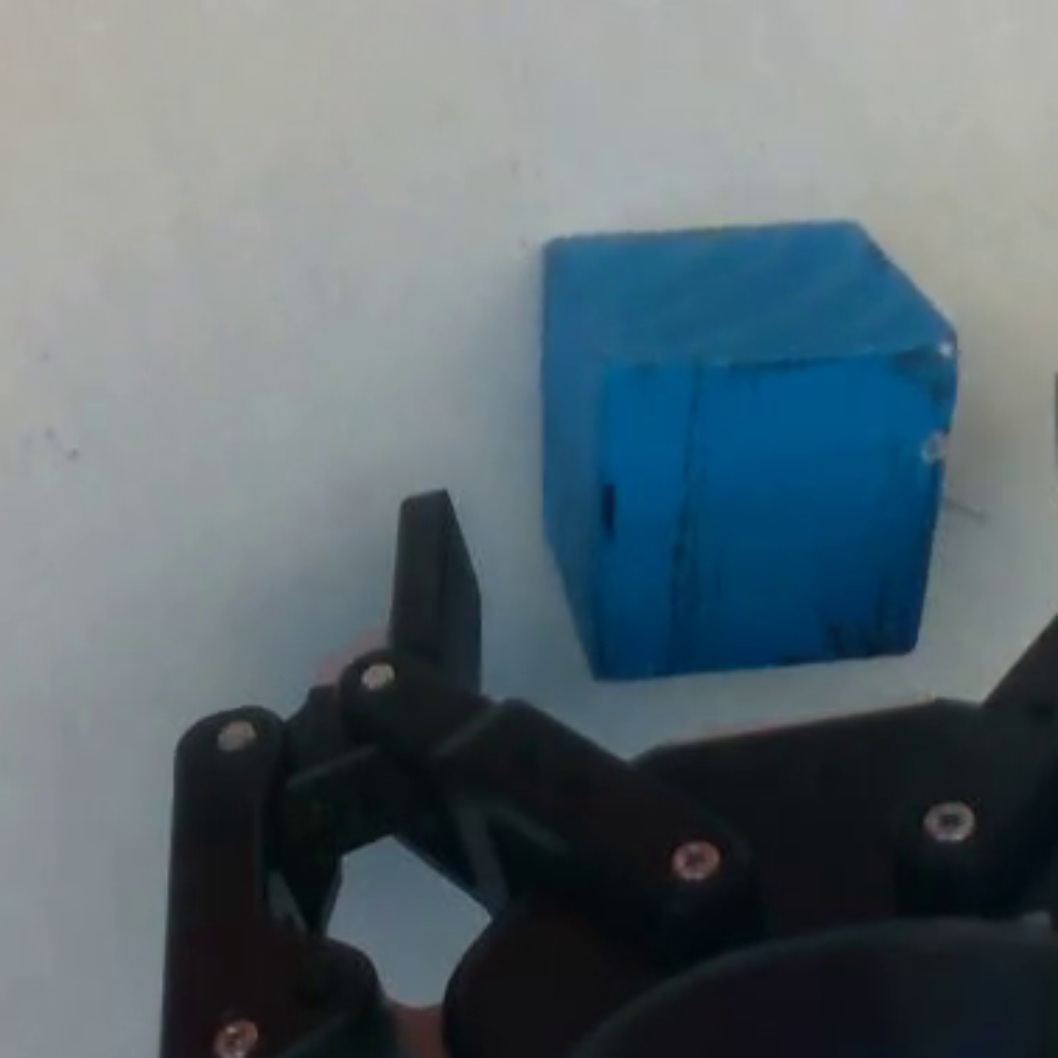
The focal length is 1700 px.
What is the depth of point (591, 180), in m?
0.25
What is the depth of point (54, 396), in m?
0.26
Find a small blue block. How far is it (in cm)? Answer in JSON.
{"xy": [748, 384], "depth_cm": 21.7}
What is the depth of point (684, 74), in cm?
24.4
